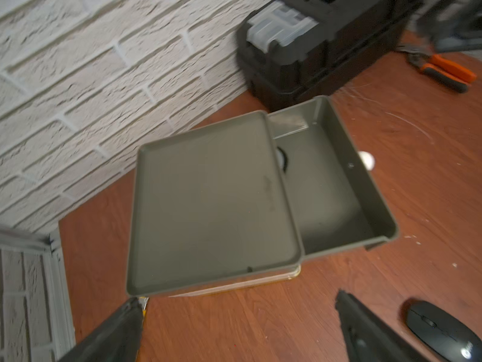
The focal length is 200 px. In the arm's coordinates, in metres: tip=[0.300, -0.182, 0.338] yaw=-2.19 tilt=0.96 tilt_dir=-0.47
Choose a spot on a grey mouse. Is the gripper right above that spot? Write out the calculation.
Grey mouse: at (436, 327)
Going straight down, the gripper lands at: (279, 298)
Offset right in the image ≈ 0.231 m
Offset up in the image ≈ -0.037 m
Image right, in the arm's axes = (cos(yaw), sin(yaw)) = (cos(-2.19), sin(-2.19)) = (-0.580, -0.814)
Image up, in the arm's axes = (-sin(yaw), cos(yaw)) = (0.814, -0.580)
Move = offset right × image right + offset up × image up = 0.231 × (-0.580, -0.814) + (-0.037) × (0.814, -0.580) = (-0.164, -0.167) m
Target = tip + move = (0.300, -0.182) + (-0.164, -0.167) = (0.136, -0.349) m
Length of the move = √((-0.164)² + (-0.167)²) = 0.234 m
Lined up (within 0.02 m)? 0.234 ≥ 0.02, so no
